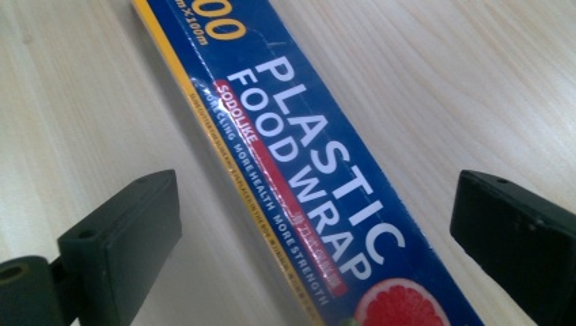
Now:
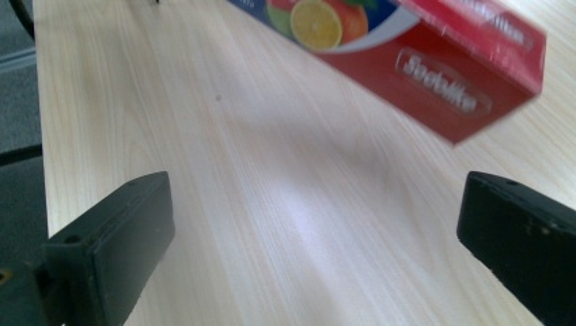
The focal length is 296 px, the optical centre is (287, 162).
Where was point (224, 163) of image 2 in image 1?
[39, 148]
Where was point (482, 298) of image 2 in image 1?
hidden
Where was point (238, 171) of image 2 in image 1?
[61, 159]
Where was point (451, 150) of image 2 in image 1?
[384, 96]
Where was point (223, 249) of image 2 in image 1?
hidden
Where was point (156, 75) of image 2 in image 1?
out of view
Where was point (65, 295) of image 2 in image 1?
on the gripper
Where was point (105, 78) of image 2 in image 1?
out of view
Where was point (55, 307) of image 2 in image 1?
on the gripper
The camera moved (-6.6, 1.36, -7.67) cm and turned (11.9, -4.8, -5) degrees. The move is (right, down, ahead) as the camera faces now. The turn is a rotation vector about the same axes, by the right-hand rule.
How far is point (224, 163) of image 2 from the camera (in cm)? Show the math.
Match in image 1: (39, 148)
Lens distortion: small
With the camera's turn undone = (39, 148) rotated by (-11.9, 4.8, 5) degrees = (77, 189)
Parallax in x = 77 - 224 = -147 px
Pixels from centre = 77 - 287 = -210 px
Depth = (focal length × move right - pixels from centre × move ahead) / parallax = (296 × (-6.6) - (-210) × (-7.67)) / (-147) = (-1953.6 - 1610.7) / (-147) = -3564.3 / (-147) = 24.2 cm
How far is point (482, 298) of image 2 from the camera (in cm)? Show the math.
Match in image 1: hidden, so can't triangulate
Estimated depth ≈ 19.6 cm
